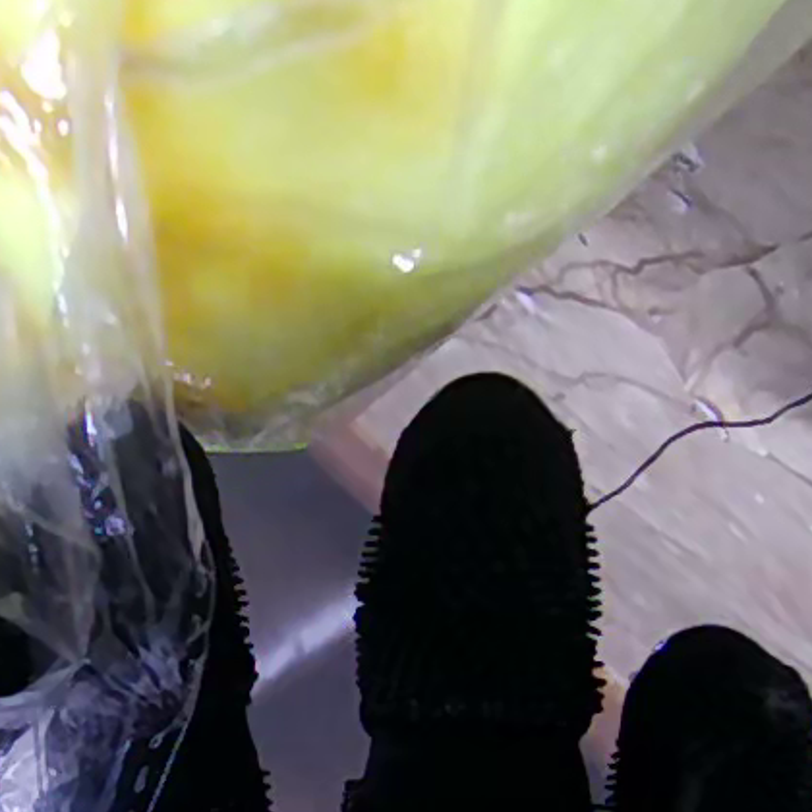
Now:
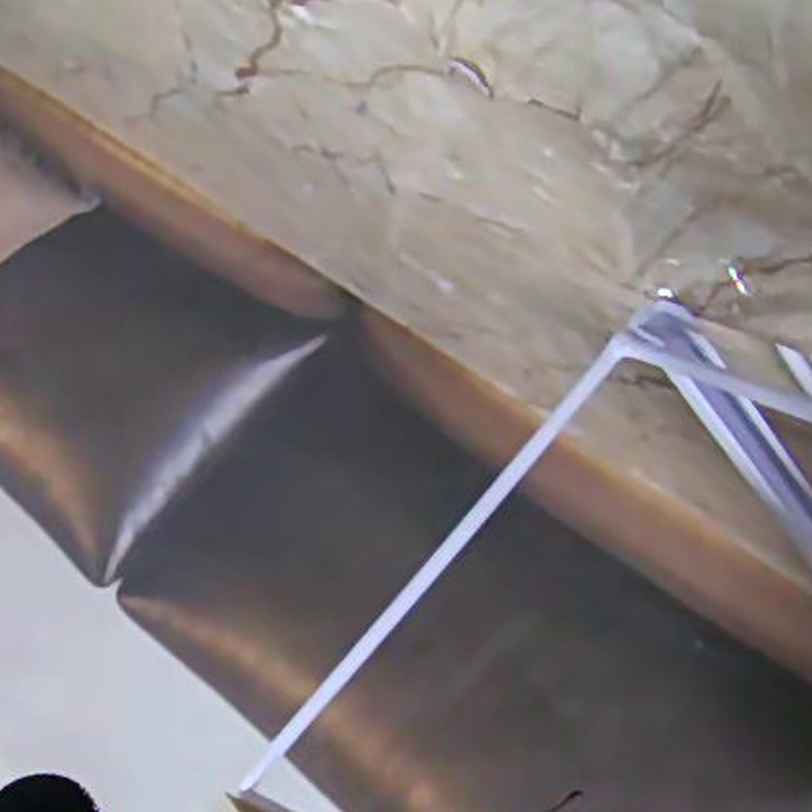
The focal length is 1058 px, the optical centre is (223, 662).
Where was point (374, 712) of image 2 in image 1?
out of view
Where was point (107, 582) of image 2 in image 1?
hidden
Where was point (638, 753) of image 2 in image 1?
out of view
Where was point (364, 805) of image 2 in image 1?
out of view
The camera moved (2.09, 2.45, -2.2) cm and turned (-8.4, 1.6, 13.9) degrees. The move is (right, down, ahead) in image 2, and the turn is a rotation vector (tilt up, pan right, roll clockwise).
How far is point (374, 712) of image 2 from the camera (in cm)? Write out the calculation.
Match in image 1: out of view, so can't triangulate
Estimated depth: about 53.7 cm
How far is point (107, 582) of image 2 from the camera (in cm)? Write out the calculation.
Match in image 1: hidden, so can't triangulate
Estimated depth: about 61.3 cm
